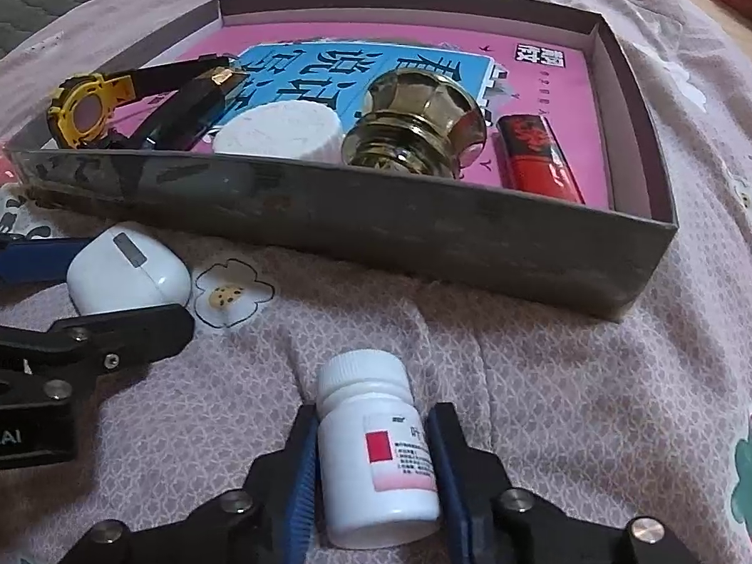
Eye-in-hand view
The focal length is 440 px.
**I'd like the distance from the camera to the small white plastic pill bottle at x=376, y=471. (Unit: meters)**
Approximately 0.088 meters

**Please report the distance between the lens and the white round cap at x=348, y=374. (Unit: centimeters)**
Approximately 10.8 centimeters

